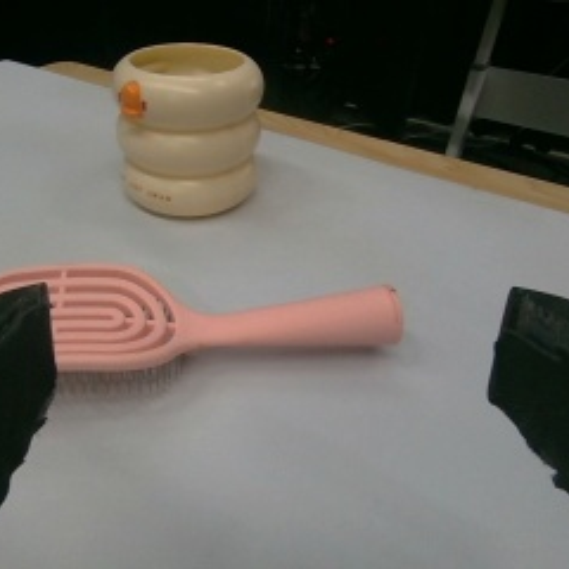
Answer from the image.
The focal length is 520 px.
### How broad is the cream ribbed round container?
9.6 centimetres

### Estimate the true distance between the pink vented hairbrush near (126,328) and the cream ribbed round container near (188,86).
15.9 centimetres

